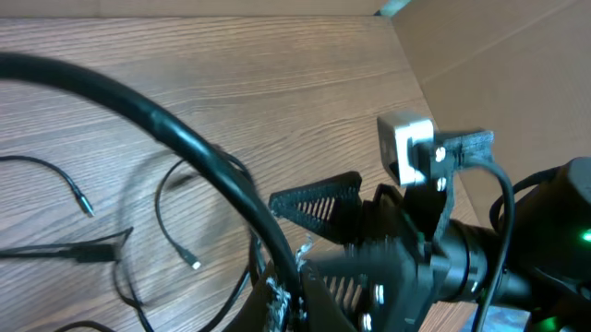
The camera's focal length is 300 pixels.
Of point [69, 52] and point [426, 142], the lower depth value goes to point [426, 142].
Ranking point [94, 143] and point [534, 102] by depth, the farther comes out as point [534, 102].
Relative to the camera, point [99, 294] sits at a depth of 37 cm.
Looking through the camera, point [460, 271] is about 19 cm away.
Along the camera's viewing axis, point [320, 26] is 71 cm out.
